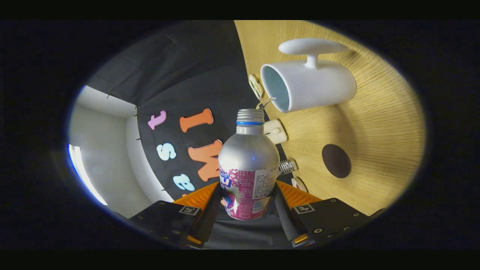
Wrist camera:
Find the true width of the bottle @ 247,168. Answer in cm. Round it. Just about 6 centimetres.
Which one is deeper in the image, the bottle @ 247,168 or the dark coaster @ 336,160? The dark coaster is the more distant one.
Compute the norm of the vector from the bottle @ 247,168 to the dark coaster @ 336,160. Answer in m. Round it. Best guess: 0.20 metres.
